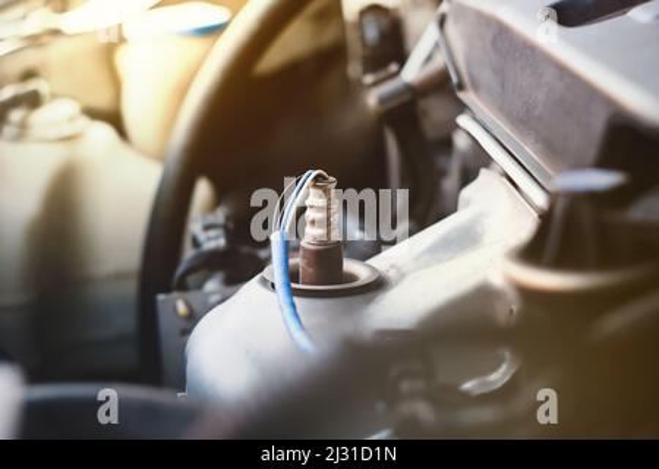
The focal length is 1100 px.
Depth-wise, pixel (220, 60) exceeds pixel (620, 98) by 24.8 centimetres.
Depth-wise, pixel (469, 44) exceeds pixel (381, 400) by 14.3 centimetres.
Seen from the camera, the blue wire at (284, 274) lies at a depth of 66.0 centimetres.
The camera is separated from the rusty metal part at (346, 287) by 66.3 centimetres.
From pixel (620, 98) to the blue wire at (284, 274) it is 21.8 centimetres.
